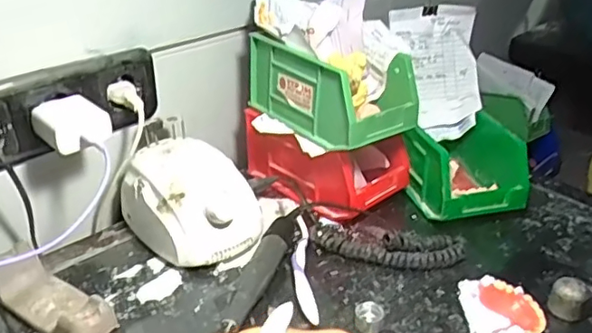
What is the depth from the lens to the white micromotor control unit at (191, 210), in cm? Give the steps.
Edges: (121, 211), (261, 211)
Actual span across the line of sight: about 14.4 cm
Apparent span = 261 - 121 = 140 px
Focal length: about 590 px
Distance = focal length * actual span / apparent span = 590 * 14.4 / 140 = 60.7 cm
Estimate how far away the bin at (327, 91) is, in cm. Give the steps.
Edges: (249, 85), (418, 109)
Actual span across the line of sight: about 18.5 cm
Apparent span = sqrt((418 - 249)^2 + (109 - 85)^2) = 171 px
Distance = focal length * actual span / apparent span = 590 * 18.5 / 171 = 63.8 cm
